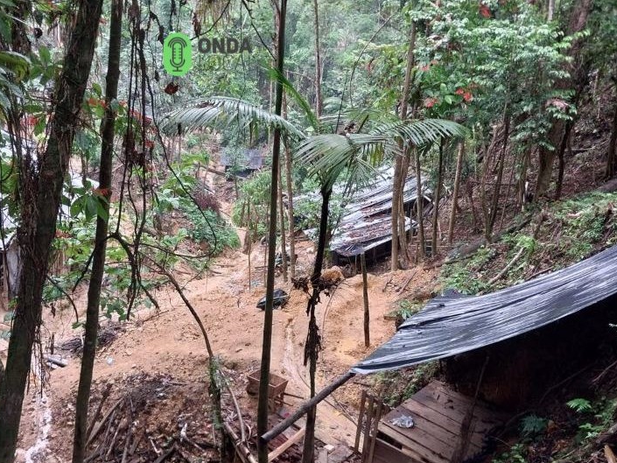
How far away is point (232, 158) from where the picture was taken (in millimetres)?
22625

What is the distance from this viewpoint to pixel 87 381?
2.95 metres

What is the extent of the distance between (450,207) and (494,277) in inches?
236

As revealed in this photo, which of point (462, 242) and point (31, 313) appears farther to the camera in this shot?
point (462, 242)

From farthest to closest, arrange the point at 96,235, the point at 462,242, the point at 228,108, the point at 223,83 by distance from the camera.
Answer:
the point at 462,242
the point at 223,83
the point at 228,108
the point at 96,235

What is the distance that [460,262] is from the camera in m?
9.23

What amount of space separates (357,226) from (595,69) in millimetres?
7026

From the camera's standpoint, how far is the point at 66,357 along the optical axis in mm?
8821

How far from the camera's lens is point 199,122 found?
3.37 metres

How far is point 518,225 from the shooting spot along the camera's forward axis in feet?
29.6

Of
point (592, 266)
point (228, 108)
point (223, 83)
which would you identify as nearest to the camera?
point (228, 108)

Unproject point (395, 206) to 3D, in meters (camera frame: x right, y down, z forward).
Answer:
(1.62, -0.46, 9.76)

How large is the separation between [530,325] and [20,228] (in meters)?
3.17

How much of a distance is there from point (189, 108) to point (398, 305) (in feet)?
20.6

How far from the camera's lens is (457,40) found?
7.98m

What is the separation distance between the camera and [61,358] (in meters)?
8.72

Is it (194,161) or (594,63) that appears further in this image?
(594,63)

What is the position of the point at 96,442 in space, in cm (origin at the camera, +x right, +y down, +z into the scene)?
(-242, 241, 568)

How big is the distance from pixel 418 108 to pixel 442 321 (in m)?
5.22

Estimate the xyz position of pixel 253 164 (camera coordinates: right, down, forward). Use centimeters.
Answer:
(-246, -298, 2250)

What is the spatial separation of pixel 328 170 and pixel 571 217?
5.37 meters

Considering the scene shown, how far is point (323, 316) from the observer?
9.58m
